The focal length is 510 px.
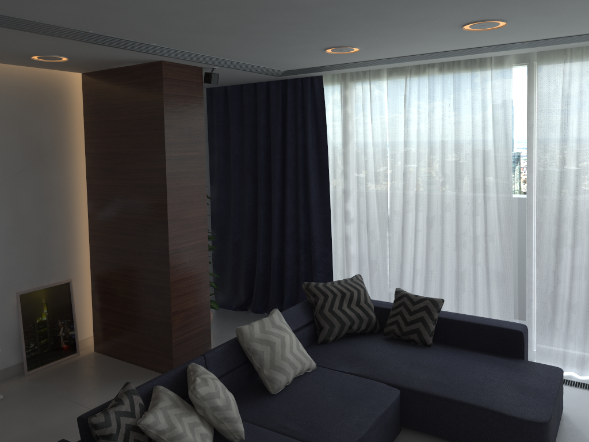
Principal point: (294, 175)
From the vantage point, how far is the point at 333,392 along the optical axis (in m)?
3.17

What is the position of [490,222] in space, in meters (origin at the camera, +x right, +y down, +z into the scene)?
(1.68, 0.40, 4.34)

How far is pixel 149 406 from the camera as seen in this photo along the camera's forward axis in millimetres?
2529

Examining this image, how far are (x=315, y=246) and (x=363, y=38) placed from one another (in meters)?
2.49

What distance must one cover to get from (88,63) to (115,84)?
0.31 meters

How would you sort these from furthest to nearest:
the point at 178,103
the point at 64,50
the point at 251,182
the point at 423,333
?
the point at 251,182 > the point at 178,103 > the point at 423,333 > the point at 64,50

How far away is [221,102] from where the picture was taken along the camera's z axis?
5780 mm

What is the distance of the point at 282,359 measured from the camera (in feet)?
10.7

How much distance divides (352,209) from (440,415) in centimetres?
227

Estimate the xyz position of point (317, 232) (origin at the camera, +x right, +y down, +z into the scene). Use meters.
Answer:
(0.24, 0.59, 5.21)

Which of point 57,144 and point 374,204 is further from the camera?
point 374,204

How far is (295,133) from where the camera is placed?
5.29 metres

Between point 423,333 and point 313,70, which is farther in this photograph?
point 313,70

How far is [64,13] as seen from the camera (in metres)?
2.58

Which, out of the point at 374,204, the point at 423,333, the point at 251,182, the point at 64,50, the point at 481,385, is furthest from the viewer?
the point at 251,182

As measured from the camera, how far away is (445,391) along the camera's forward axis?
10.4 ft

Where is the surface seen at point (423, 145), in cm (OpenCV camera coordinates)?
(118, -28, 466)

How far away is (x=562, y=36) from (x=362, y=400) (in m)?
2.70

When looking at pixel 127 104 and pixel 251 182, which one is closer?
pixel 127 104

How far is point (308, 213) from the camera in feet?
17.5

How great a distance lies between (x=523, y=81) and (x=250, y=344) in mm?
3040

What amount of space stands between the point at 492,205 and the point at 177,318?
281 cm

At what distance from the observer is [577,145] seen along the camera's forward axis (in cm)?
389
